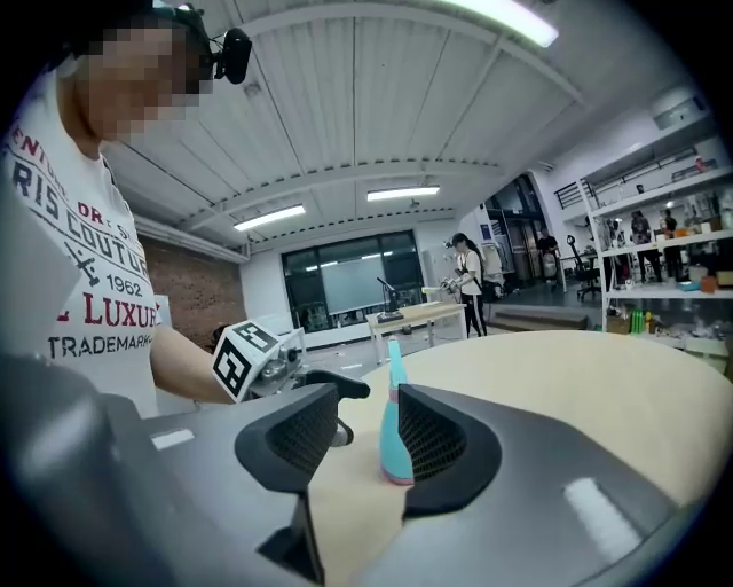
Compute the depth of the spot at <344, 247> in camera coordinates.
442.8 centimeters.
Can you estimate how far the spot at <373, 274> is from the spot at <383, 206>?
169.7 centimeters.
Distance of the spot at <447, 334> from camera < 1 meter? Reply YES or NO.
NO.
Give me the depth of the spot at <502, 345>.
55.1 centimeters.
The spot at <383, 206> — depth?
358.3 centimeters.
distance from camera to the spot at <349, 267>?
444.9 centimeters.
